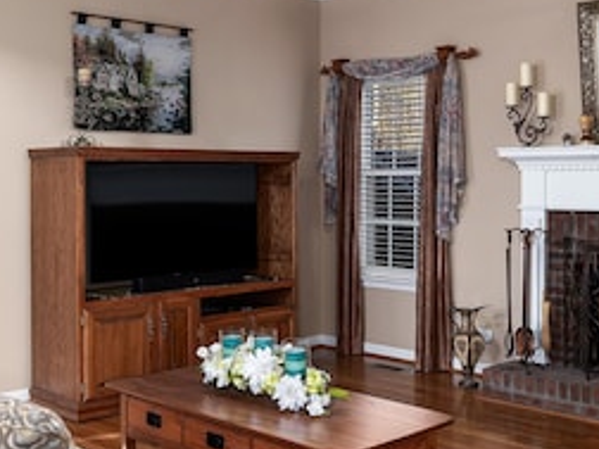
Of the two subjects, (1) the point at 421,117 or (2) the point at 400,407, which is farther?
(1) the point at 421,117

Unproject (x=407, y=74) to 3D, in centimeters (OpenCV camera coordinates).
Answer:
(76, -106, 629)

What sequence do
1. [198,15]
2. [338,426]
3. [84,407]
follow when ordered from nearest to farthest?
[338,426] < [84,407] < [198,15]

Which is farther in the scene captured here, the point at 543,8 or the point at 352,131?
the point at 352,131

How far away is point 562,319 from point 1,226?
3371 millimetres

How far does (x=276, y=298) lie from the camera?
6109 millimetres

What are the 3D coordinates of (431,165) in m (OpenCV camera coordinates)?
(0.91, -0.41, 6.15)

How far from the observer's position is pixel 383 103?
259 inches

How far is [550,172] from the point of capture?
5.41 metres

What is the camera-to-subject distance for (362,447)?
295cm

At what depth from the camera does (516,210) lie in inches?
227

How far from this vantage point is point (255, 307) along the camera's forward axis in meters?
5.95

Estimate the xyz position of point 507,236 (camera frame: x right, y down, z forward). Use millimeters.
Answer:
(1339, 74, 5784)

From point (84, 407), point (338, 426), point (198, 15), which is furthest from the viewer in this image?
point (198, 15)

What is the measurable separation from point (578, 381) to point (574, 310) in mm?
495

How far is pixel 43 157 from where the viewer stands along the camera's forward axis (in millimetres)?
5172

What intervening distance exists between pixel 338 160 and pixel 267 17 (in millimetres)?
1173

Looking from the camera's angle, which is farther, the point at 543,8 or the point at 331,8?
the point at 331,8

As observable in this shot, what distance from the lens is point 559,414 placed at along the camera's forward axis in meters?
5.02

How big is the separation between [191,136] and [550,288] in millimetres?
2529

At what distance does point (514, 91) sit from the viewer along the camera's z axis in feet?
18.2

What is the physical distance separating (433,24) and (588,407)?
2.75m

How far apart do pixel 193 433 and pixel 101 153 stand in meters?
2.11
